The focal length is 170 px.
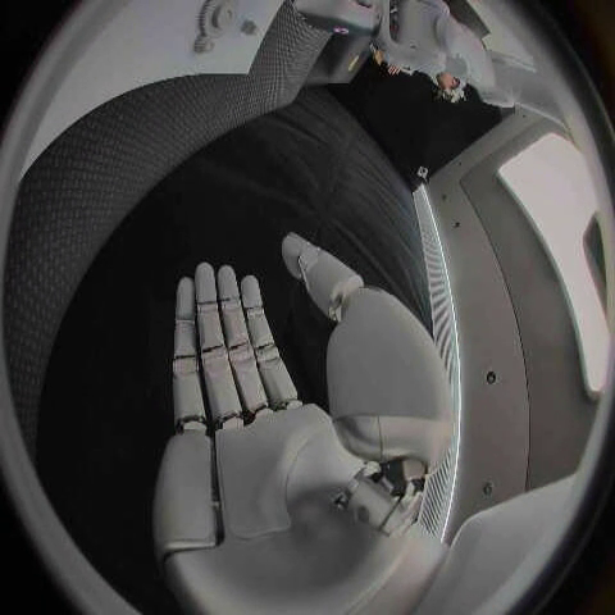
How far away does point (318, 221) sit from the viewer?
93.5cm

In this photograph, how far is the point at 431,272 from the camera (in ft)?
5.937

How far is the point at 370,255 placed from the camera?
116.6cm

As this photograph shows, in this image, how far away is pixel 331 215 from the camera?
3.313ft

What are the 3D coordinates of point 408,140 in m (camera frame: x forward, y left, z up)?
(1.920, -1.647, 2.106)

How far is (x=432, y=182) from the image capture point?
216.0 cm

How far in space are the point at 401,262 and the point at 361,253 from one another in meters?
0.631

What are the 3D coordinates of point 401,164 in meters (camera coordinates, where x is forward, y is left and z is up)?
(2.234, -1.649, 1.919)

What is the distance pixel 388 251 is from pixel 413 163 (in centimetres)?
208.0

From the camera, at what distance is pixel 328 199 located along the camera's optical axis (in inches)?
40.67

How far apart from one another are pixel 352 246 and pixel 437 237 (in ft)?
6.333

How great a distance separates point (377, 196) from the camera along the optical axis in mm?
1471

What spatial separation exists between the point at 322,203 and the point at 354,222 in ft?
0.936

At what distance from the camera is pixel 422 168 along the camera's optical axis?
216.2 cm

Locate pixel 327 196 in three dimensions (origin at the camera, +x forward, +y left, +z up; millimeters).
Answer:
(1036, -159, 582)

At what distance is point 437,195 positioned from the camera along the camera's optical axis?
206.7cm

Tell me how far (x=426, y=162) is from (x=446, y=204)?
72.7 cm
